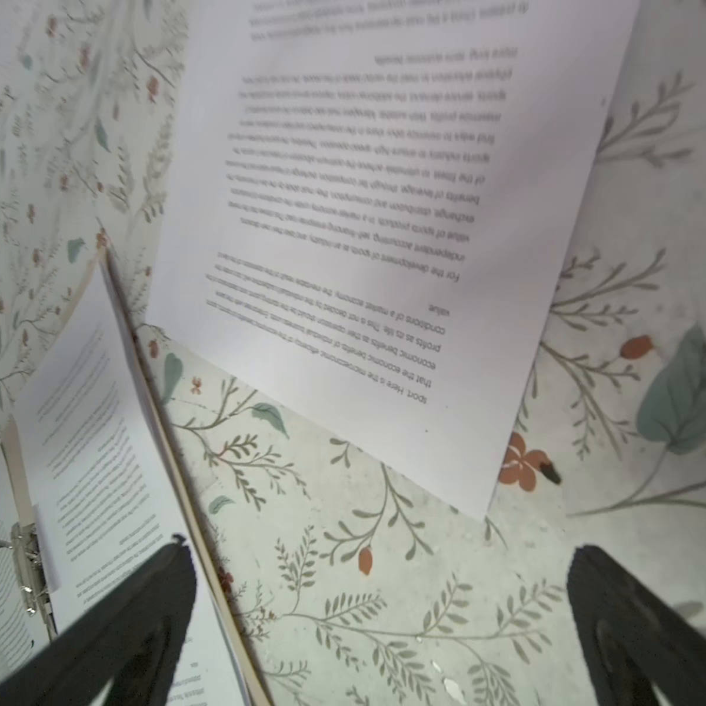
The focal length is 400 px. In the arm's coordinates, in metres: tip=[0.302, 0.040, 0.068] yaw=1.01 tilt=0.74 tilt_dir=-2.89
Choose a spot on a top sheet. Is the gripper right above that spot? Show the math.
Top sheet: pixel (389, 133)
Spot straight below the gripper: (468, 493)
Offset right in the image ≈ -0.031 m
Offset up in the image ≈ 0.130 m
Image right, in the arm's axes = (cos(yaw), sin(yaw)) = (cos(1.01), sin(1.01)) = (0.532, 0.847)
Image up, in the arm's axes = (-sin(yaw), cos(yaw)) = (-0.847, 0.532)
Move = offset right * image right + offset up * image up = -0.031 * (0.532, 0.847) + 0.130 * (-0.847, 0.532) = (-0.127, 0.043) m
Goal = tip + move = (0.302, 0.040) + (-0.127, 0.043) = (0.175, 0.083) m
Distance to move = sqrt((-0.127)^2 + 0.043^2) = 0.134 m
Lined up (within 0.02 m)? 0.134 >= 0.02, so no
